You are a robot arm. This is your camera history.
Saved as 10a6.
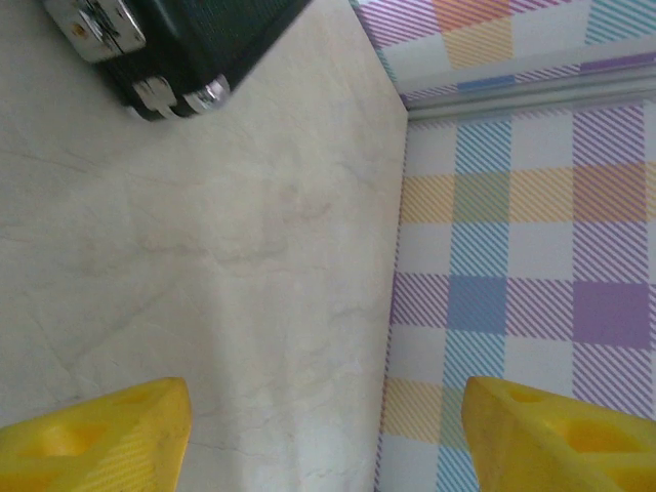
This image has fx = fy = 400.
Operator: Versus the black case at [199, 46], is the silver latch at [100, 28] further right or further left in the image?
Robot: left
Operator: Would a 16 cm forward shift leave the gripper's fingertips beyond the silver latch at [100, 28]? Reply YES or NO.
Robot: YES
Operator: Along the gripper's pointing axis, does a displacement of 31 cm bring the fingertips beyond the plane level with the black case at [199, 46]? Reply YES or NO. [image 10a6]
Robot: YES
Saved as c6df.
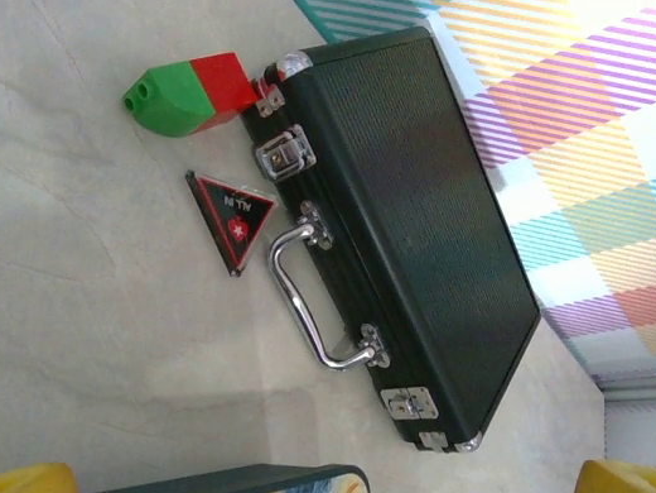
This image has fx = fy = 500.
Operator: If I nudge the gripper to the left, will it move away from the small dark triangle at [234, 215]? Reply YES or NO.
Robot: NO
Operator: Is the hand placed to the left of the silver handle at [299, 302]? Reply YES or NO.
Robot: NO
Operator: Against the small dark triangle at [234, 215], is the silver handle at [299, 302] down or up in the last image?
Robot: down
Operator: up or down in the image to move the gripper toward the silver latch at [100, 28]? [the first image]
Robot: up
